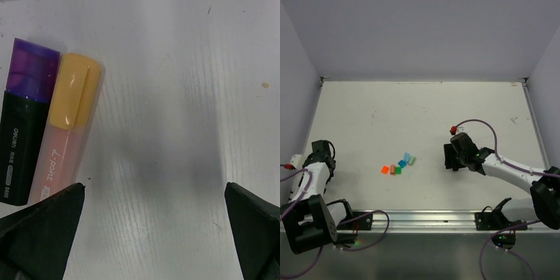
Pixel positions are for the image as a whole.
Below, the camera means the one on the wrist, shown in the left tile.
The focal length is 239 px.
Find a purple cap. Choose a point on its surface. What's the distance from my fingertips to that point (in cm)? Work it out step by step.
Where the fingertips would meet: pixel (157, 187), depth ≈ 14.8 cm
Purple cap: pixel (33, 68), depth ≈ 13.9 cm
Ahead = object depth - fingertip depth = 13.9 - 14.8 = -0.9 cm
Right of the fingertips ≈ -7.3 cm
Down from the fingertips ≈ -7.1 cm
Distance = √(ahead² + right² + down²) = √((-0.9)² + (-7.3)² + (-7.1)²) = 10.2 cm
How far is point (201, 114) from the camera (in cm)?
16.0
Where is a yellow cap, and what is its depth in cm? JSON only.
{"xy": [77, 91], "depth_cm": 14.0}
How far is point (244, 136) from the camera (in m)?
0.163
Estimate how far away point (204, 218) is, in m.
0.172
